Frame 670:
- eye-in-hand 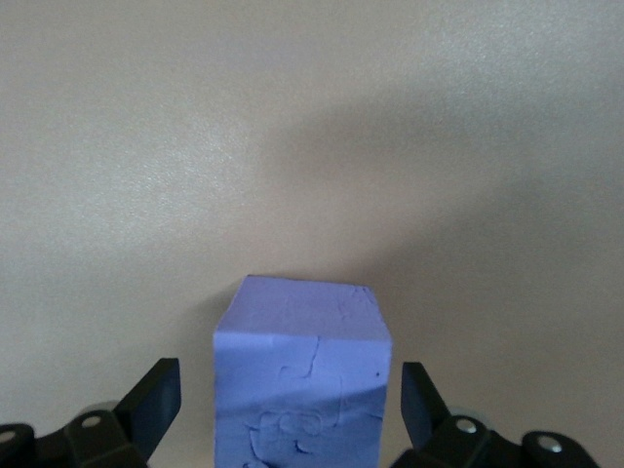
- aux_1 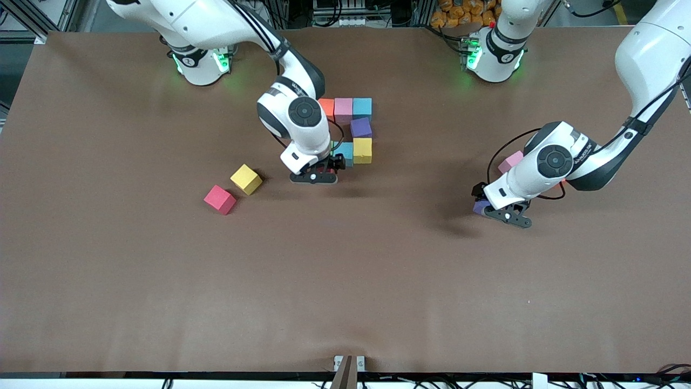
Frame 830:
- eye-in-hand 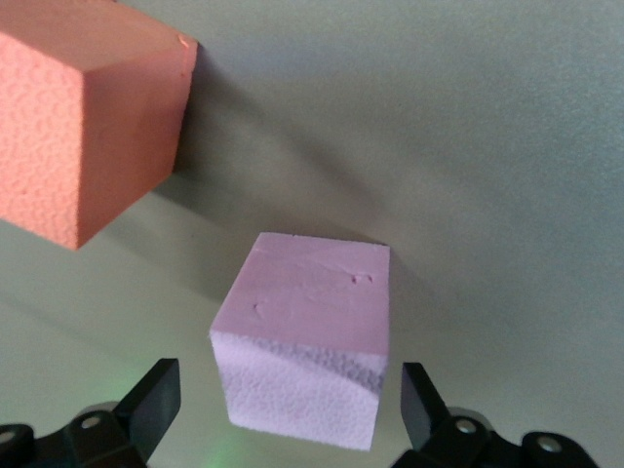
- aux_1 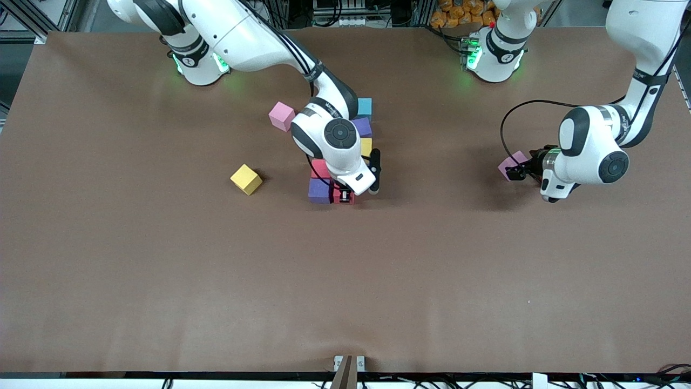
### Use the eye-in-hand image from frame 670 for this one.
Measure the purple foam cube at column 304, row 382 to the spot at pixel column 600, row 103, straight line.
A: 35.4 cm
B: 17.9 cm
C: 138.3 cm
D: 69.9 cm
B: 17.9 cm

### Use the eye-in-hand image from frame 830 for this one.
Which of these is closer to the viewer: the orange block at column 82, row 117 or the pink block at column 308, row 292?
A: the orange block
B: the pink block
A: the orange block

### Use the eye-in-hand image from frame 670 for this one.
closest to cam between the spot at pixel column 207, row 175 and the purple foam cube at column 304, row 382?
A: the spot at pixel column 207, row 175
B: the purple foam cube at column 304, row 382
B: the purple foam cube at column 304, row 382

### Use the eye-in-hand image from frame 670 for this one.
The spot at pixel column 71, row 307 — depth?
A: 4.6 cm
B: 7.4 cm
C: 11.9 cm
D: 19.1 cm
D: 19.1 cm

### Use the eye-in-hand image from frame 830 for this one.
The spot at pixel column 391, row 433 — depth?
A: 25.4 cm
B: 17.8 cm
A: 25.4 cm

